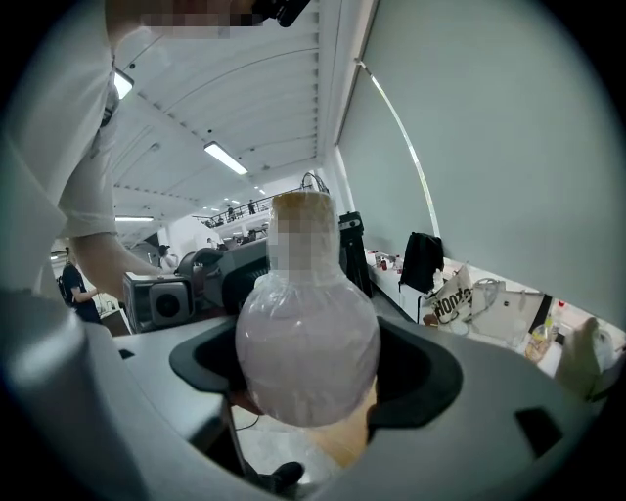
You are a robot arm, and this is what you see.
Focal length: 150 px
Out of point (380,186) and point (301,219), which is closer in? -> Point (301,219) is closer.
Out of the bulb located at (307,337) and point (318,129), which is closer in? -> The bulb located at (307,337) is closer.
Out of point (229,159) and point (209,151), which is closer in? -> Point (209,151) is closer.
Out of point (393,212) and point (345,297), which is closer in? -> Point (345,297) is closer.
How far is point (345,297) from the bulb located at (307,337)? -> Best guess: 3cm.
